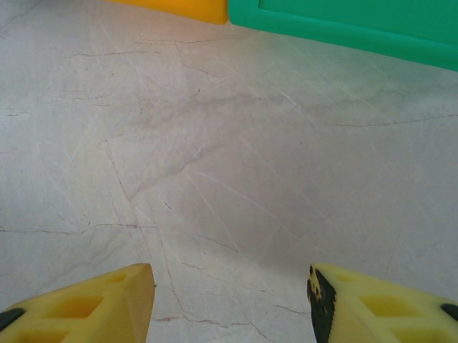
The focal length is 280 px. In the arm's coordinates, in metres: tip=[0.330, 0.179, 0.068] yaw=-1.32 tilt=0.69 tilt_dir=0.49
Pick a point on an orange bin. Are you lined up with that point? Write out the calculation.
Orange bin: at (209, 11)
Spot straight below the gripper: (250, 260)
Offset right in the image ≈ -0.012 m
Offset up in the image ≈ 0.122 m
Image right, in the arm's axes = (cos(yaw), sin(yaw)) = (cos(-1.32), sin(-1.32)) = (0.248, -0.969)
Image up, in the arm's axes = (-sin(yaw), cos(yaw)) = (0.969, 0.248)
Move = offset right · image right + offset up · image up = -0.012 · (0.248, -0.969) + 0.122 · (0.969, 0.248) = (0.115, 0.042) m
Goal = tip + move = (0.330, 0.179) + (0.115, 0.042) = (0.445, 0.221) m
Distance to move = √(0.115² + 0.042²) = 0.122 m
Lined up (within 0.02 m)? 0.122 ≥ 0.02, so no
